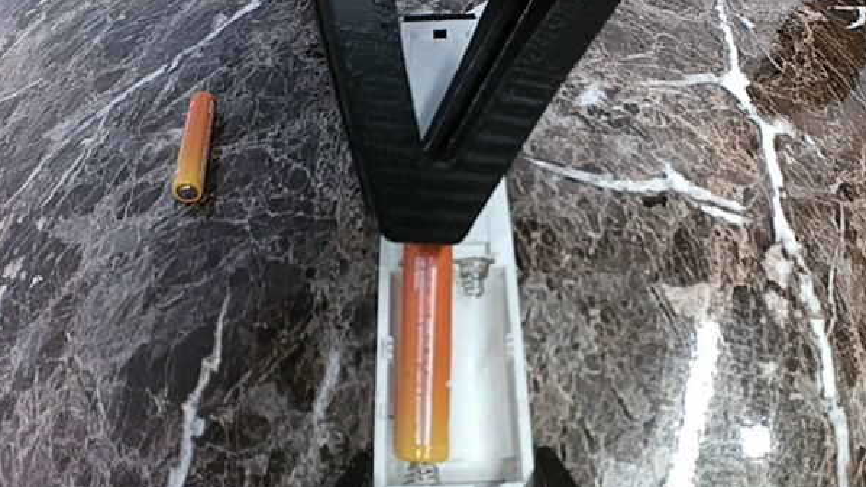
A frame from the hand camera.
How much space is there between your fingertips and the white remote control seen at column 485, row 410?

1.5 centimetres

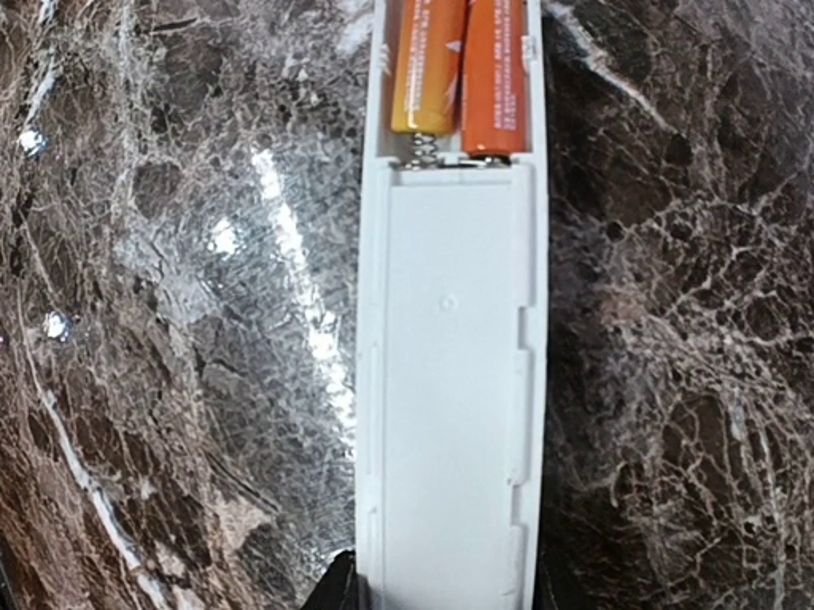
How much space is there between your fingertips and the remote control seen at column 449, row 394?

4.0 centimetres

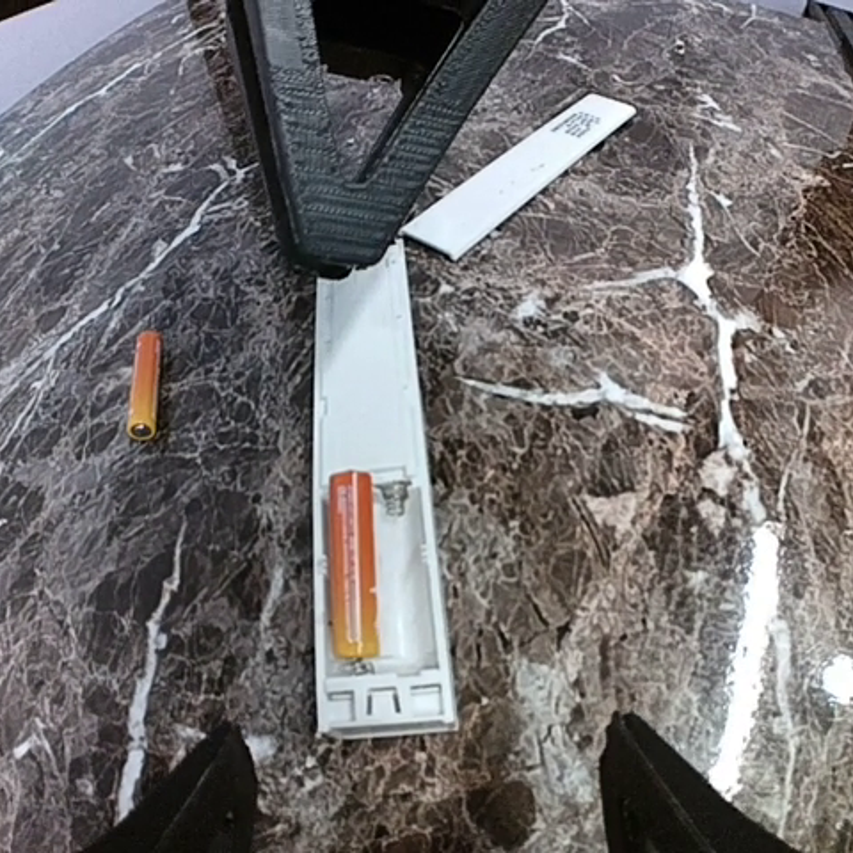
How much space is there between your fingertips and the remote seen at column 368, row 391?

9.7 centimetres

